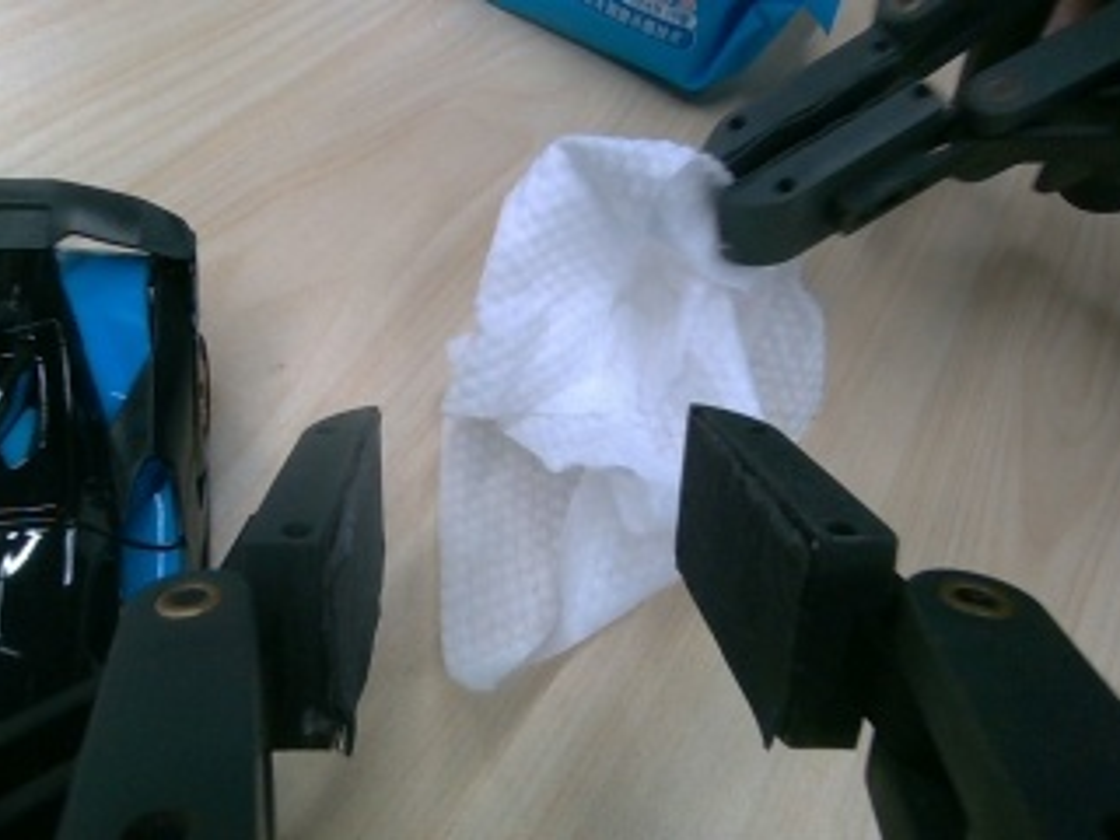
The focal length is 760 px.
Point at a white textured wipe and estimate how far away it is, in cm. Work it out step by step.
Position in the image: (631, 327)
Edge pixels: (620, 612), (649, 141)
Apparent size = sqrt((649 - 620)**2 + (612 - 141)**2) = 472 px
Physical size ~ 8.9 cm
Depth = focal length * physical size / apparent size = 760 * 8.9 / 472 = 14.3 cm
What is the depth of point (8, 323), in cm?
12.2
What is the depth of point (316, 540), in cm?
7.4
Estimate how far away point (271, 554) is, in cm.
7.4
